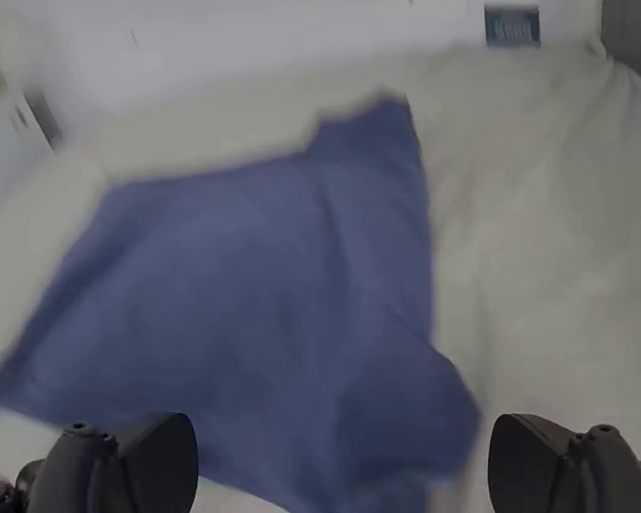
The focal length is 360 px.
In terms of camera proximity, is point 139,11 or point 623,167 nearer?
point 623,167

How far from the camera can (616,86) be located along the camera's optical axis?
0.564 m

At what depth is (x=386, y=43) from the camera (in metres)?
0.936

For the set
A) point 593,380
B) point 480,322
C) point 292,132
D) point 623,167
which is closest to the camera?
point 593,380

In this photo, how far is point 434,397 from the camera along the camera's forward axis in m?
0.253

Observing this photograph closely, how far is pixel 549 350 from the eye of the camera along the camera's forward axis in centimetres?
24.9

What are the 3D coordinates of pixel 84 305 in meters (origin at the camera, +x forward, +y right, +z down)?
(0.433, -0.330, 0.068)

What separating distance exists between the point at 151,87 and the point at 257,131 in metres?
0.752

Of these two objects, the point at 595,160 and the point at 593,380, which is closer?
the point at 593,380

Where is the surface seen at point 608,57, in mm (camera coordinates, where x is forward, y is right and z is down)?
(731, 855, -603)

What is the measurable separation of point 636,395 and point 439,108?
58.0 cm

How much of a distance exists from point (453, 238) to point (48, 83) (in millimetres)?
1721

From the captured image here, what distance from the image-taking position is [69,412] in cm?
32.0

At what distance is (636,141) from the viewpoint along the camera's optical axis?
1.301 ft

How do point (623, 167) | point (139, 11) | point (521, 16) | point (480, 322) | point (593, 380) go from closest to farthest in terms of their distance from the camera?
point (593, 380) < point (480, 322) < point (623, 167) < point (521, 16) < point (139, 11)

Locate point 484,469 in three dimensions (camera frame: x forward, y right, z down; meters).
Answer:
(0.204, 0.111, 0.149)

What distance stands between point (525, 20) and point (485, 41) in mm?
150

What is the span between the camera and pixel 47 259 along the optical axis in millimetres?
585

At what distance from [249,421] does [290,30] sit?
3.470ft

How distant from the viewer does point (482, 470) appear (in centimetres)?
20.4

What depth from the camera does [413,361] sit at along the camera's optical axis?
280 millimetres

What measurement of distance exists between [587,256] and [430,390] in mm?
213
